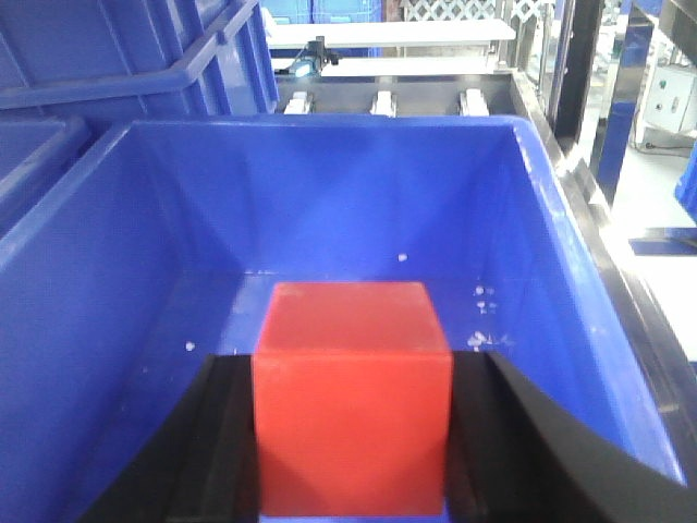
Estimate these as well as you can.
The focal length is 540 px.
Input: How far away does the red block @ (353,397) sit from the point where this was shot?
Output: 9.7 cm
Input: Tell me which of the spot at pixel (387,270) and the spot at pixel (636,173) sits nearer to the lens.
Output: The spot at pixel (387,270)
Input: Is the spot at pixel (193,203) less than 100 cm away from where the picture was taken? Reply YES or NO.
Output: YES
